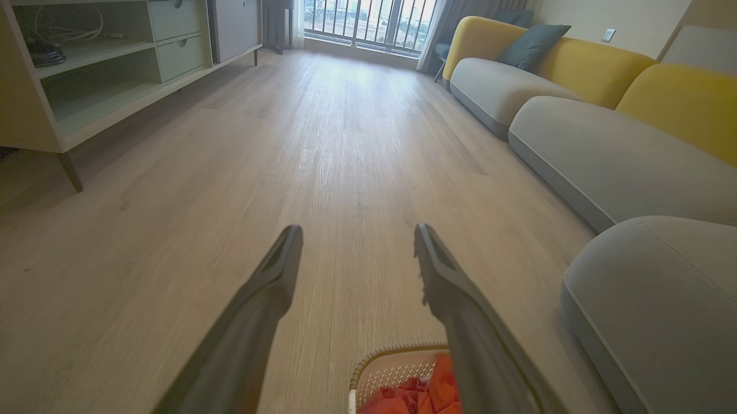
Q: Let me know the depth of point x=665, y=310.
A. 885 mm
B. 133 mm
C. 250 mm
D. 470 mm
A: D
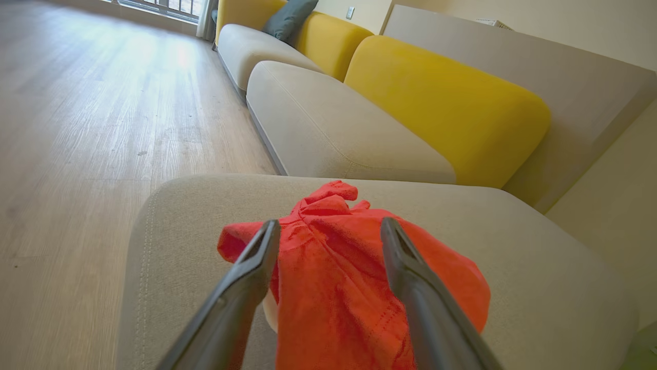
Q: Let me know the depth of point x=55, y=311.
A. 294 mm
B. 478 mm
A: B
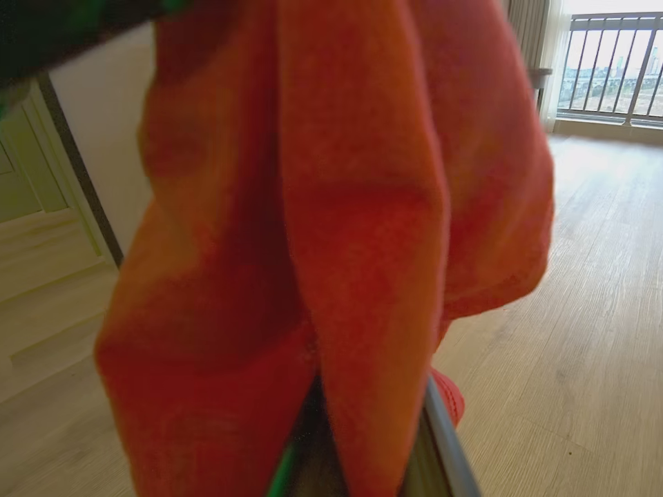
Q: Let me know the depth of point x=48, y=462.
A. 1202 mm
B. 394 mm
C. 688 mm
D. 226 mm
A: C
